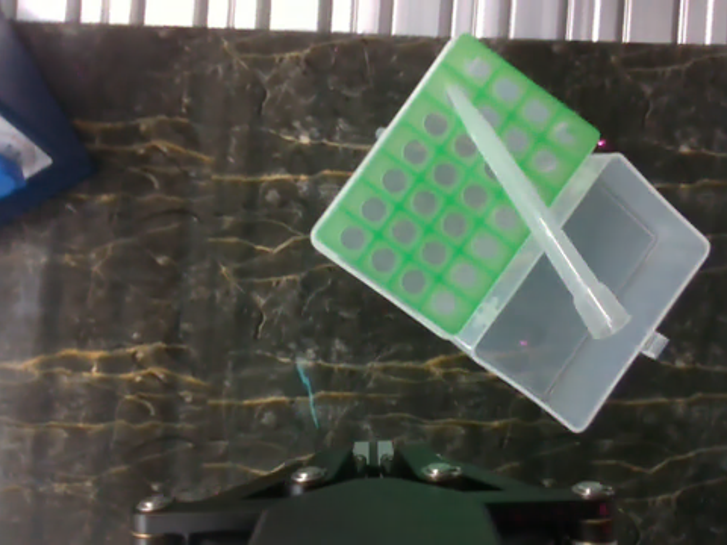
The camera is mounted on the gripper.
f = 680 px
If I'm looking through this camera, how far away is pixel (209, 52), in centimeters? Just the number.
45
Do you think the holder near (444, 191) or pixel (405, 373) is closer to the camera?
holder near (444, 191)
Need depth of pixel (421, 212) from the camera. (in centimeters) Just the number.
32
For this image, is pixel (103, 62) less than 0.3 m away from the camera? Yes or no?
No.
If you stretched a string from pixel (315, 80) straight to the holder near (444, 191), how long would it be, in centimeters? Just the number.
17
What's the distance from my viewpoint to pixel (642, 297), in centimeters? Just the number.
44
